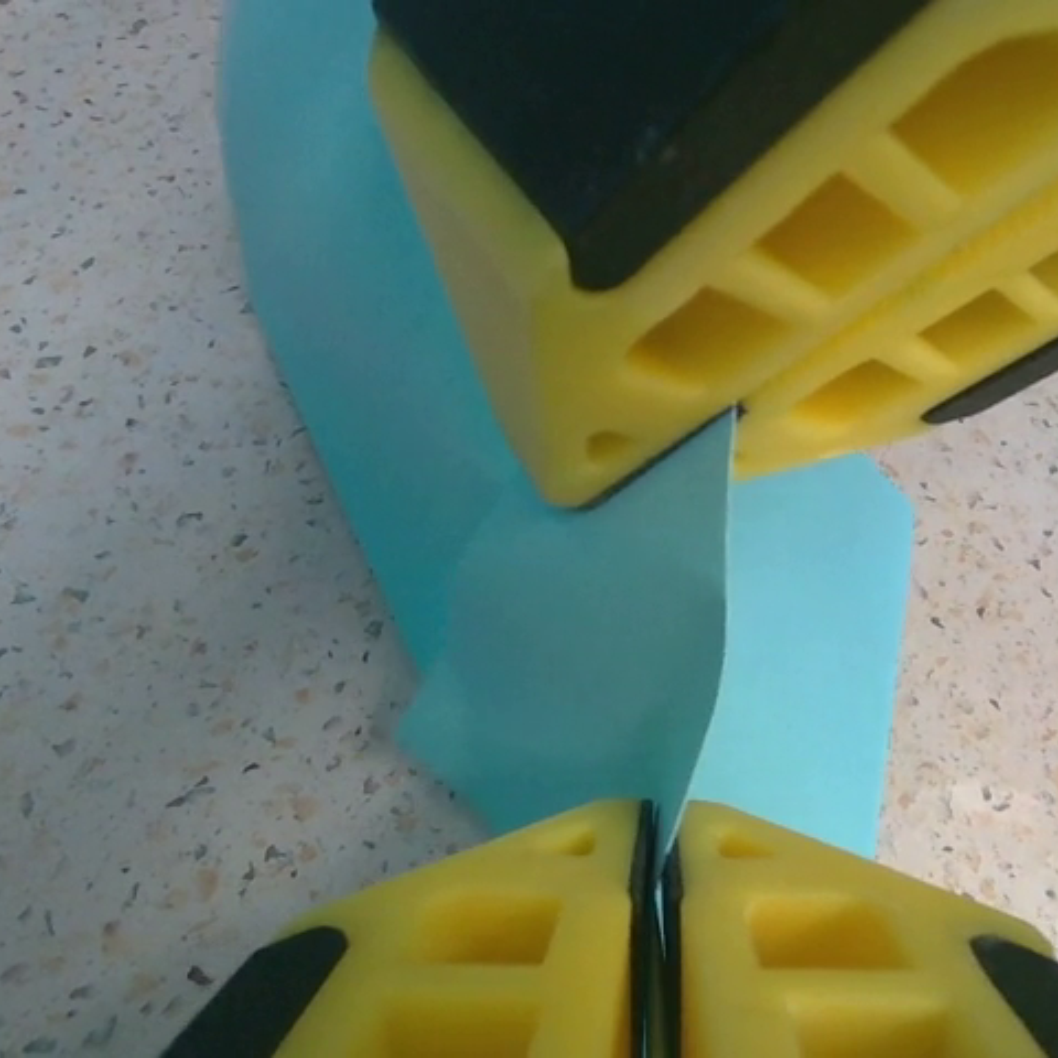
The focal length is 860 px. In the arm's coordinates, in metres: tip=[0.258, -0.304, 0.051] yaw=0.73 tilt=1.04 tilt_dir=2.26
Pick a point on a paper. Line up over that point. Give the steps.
Paper: pixel (668, 644)
Spot straight below the gripper: (637, 905)
Gap right in the picture ≈ -0.001 m
Gap up in the picture ≈ 0.016 m
Picture right, in the arm's axes = (cos(yaw), sin(yaw)) = (cos(0.73), sin(0.73)) = (0.745, 0.667)
Picture up, in the arm's axes = (-sin(yaw), cos(yaw)) = (-0.667, 0.745)
Move = gap right × picture right + gap up × picture up = -0.001 × (0.745, 0.667) + 0.016 × (-0.667, 0.745) = (-0.011, 0.011) m
New position = tip + move = (0.258, -0.304) + (-0.011, 0.011) = (0.247, -0.293) m
Distance to move = √((-0.011)² + 0.011²) = 0.016 m
Lined up already (within 0.02 m)? 0.016 < 0.02, so yes
